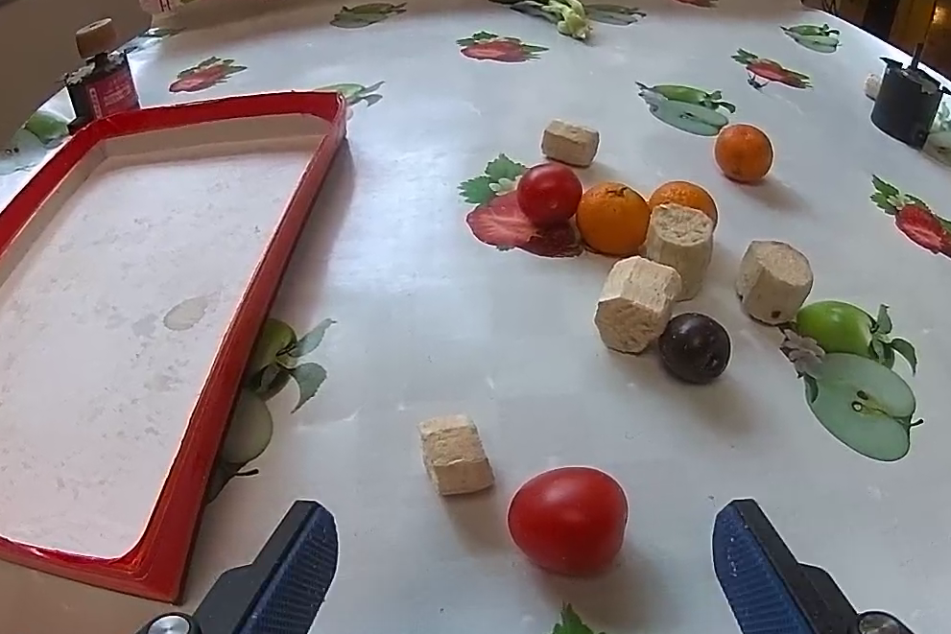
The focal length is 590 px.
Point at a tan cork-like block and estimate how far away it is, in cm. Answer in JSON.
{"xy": [457, 455], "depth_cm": 17.4}
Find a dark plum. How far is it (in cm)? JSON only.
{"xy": [694, 348], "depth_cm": 20.7}
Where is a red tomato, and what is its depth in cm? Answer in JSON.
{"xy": [568, 520], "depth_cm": 15.6}
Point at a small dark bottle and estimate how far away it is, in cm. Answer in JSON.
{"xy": [100, 82], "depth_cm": 33.9}
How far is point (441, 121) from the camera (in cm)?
36.1
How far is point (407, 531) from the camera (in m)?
0.18
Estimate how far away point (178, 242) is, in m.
0.27
